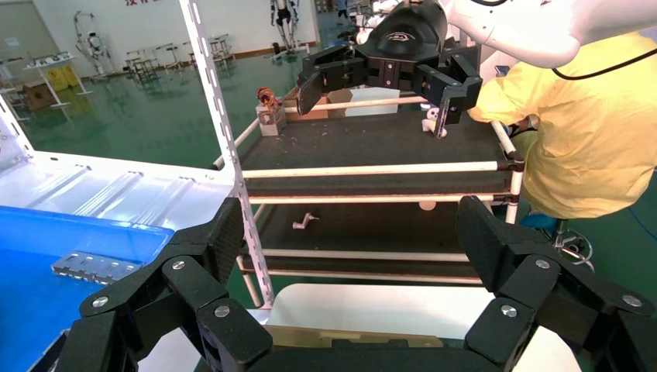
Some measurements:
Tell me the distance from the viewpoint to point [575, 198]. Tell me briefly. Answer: I'd say 1.07 meters.
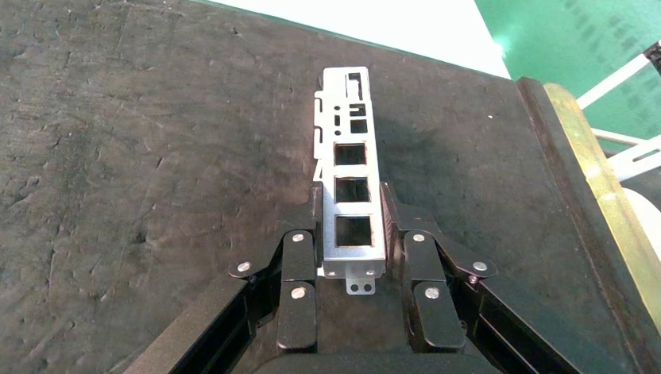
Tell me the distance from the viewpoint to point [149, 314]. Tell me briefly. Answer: I'd say 0.14 meters.
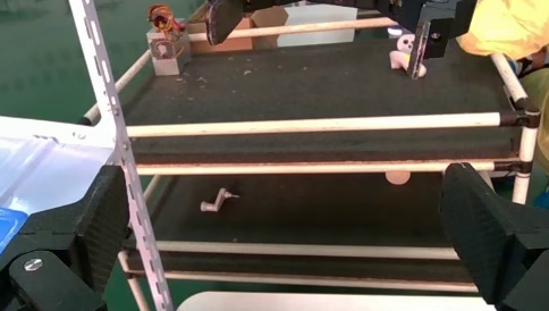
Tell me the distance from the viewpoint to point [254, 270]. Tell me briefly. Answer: I'd say 1.41 meters.
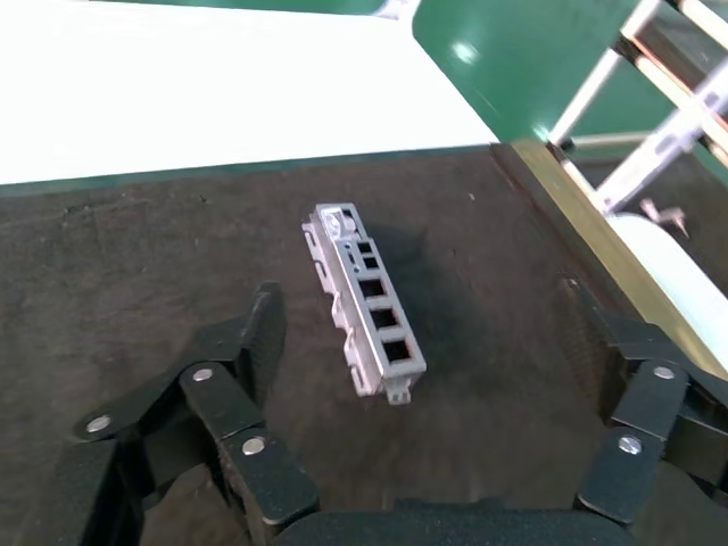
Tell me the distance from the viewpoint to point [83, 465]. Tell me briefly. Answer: I'd say 0.09 meters.
